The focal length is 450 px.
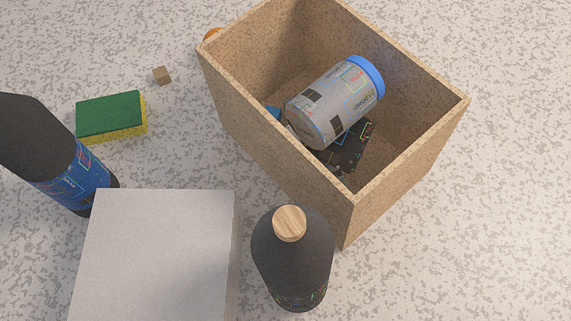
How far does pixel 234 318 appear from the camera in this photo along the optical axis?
637mm

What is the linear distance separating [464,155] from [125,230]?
0.55 meters

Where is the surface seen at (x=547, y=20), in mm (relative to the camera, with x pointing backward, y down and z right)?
(-860, -270, 504)

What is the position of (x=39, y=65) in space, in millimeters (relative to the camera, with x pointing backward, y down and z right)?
(-876, -185, -482)

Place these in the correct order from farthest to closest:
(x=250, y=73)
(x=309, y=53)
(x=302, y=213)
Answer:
(x=309, y=53)
(x=250, y=73)
(x=302, y=213)

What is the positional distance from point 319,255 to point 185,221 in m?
0.25

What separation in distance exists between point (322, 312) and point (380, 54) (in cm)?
37.9

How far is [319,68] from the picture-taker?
2.596 feet

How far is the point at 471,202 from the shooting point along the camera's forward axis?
0.71 m

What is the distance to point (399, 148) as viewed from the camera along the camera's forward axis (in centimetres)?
74.9

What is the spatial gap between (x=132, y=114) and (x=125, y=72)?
0.13 meters

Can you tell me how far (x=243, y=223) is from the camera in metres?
0.71

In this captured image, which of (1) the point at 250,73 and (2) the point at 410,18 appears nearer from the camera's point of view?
(1) the point at 250,73

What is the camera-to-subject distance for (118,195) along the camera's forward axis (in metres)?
0.64

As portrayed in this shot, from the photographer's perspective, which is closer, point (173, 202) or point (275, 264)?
point (275, 264)

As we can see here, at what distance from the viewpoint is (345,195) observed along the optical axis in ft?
1.63

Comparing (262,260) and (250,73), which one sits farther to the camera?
(250,73)

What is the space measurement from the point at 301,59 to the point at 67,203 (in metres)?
0.45

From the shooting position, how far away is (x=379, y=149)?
0.76m

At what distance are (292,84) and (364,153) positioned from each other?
189 millimetres

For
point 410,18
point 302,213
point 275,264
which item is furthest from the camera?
point 410,18

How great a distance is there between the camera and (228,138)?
0.79 metres

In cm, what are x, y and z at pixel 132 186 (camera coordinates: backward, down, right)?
(-75.6, 4.5, -25.8)
